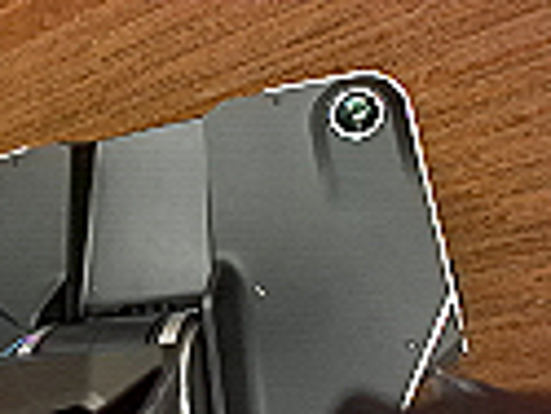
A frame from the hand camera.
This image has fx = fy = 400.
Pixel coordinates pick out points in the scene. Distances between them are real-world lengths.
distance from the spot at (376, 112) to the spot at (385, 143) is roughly 3.4 centimetres
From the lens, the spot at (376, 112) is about 41.4 centimetres away.
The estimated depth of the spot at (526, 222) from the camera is 61.7 centimetres.
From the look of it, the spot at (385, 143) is 40.9 centimetres from the camera.
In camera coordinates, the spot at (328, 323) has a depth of 39.2 centimetres.
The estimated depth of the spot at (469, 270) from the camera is 63.1 centimetres.
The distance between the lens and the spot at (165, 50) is 75.7 centimetres.
